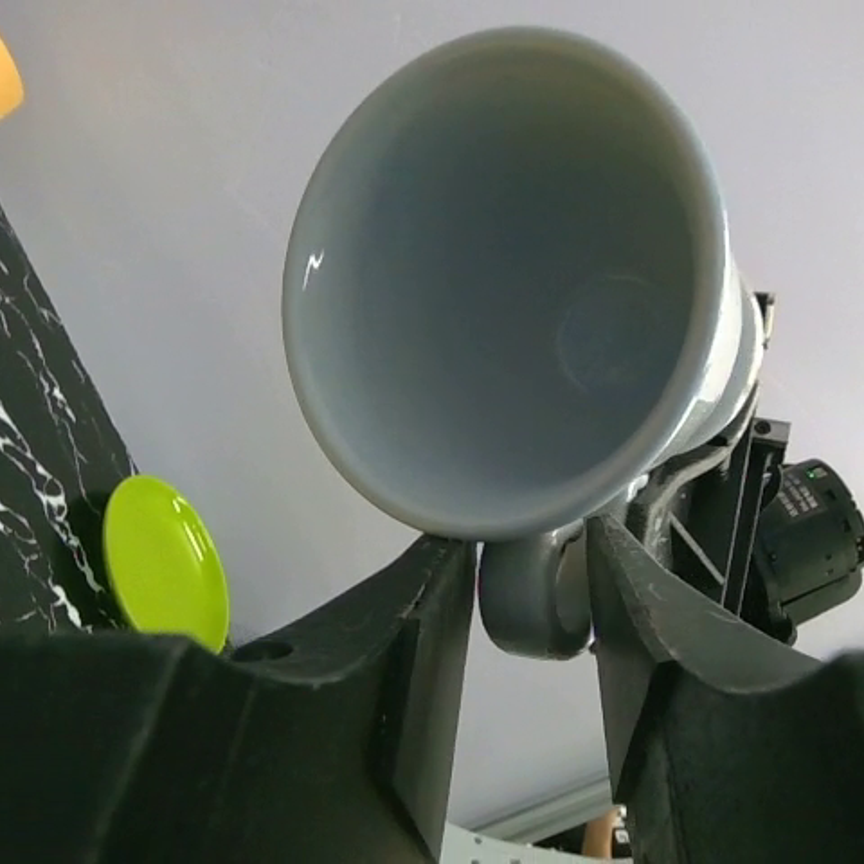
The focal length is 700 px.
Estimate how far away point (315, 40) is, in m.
0.579
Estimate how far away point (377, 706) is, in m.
0.063
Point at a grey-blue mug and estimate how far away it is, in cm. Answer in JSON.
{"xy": [522, 319], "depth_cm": 17.3}
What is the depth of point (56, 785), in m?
0.030
